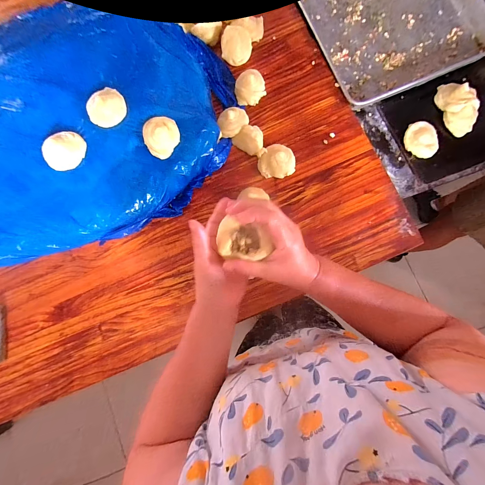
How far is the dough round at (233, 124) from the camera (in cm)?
57.1
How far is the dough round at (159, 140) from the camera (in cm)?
49.3
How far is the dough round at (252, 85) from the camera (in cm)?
58.6
